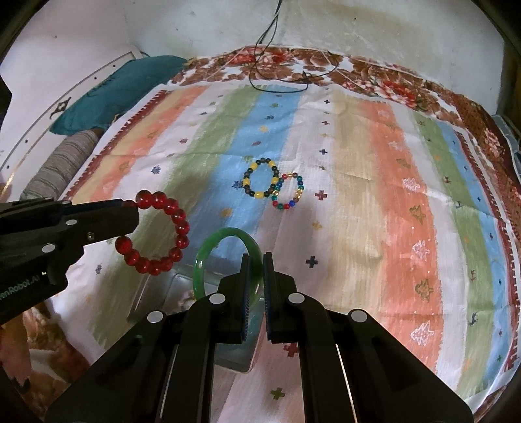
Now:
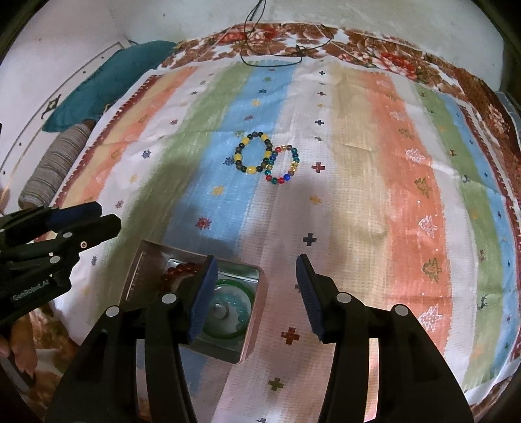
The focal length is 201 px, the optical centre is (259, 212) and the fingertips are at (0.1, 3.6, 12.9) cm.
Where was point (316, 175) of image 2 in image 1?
[318, 202]
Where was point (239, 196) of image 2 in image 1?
[246, 219]
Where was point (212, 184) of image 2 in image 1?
[221, 206]
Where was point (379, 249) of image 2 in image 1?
[374, 271]
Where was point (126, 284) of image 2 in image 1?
[136, 296]
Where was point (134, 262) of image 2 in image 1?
[145, 275]
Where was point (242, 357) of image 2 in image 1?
[251, 366]
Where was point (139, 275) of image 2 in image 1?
[148, 288]
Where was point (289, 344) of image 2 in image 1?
[291, 356]
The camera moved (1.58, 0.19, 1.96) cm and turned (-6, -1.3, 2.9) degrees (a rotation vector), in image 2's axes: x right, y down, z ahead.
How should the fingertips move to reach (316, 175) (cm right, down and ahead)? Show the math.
Same point in image 1: (318, 202)
Lens distortion: small
Corrected for the turn = (318, 202) rotated by (6, 1.3, -2.9) degrees = (323, 177)
Parallax in x = 323 - 316 = 7 px, too small to triangulate
Depth ≈ 27.9 cm
Right of the camera ≈ 8.1 cm
Down from the camera ≈ -5.4 cm
From the fingertips = (right, down, depth) - fingertips = (8.1, -5.4, 27.9) - (0.1, 3.6, 12.9) = (8.0, -9.0, 15.0) cm
If I closed now, would that point be between the fingertips? no
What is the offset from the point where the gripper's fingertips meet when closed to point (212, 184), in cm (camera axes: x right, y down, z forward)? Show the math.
Same point in image 1: (221, 206)
Lens distortion: small
Corrected for the turn = (221, 206) rotated by (6, 1.3, -2.9) degrees = (225, 187)
Parallax in x = 225 - 212 = 13 px
Pixels from centre = 225 - 259 = -34 px
Depth = (focal length × move right - pixels from centre × move ahead) / parallax = (201 × 1.58 - (-34) × 1.96) / 13 = (317.58 - (-66.64)) / 13 = 384.22 / 13 = 29.6 cm
Right of the camera ≈ -7.2 cm
Down from the camera ≈ -4.3 cm
From the fingertips = (right, down, depth) - fingertips = (-7.2, -4.3, 29.6) - (0.1, 3.6, 12.9) = (-7.3, -7.9, 16.7) cm
If I closed now, would that point be between the fingertips? no
